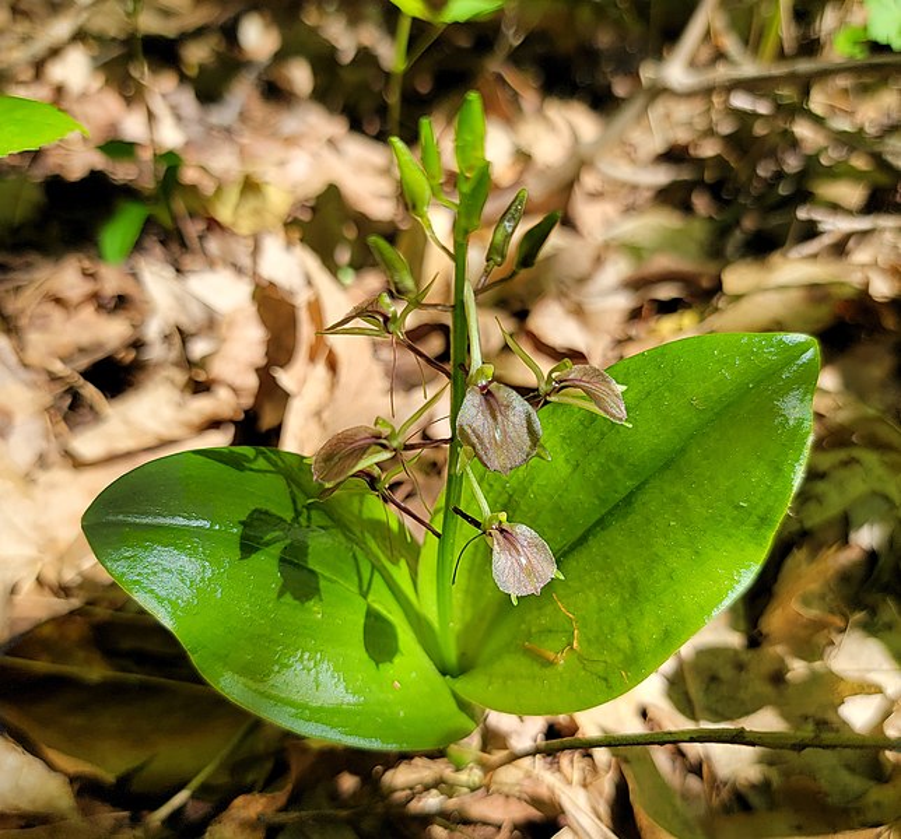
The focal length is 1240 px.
Measured from the camera, the closer of the bud cluster and the thin stick @ <199, 778> is the bud cluster.
Measured from the camera, the closer of the spot at <13, 601> and the small green plant @ <504, 530> is the small green plant @ <504, 530>.
Measured from the camera, the closer of the spot at <586, 667> and the spot at <861, 446> is the spot at <586, 667>.
Relative to the camera, the spot at <255, 646> sits at a depth of 6.5 inches.
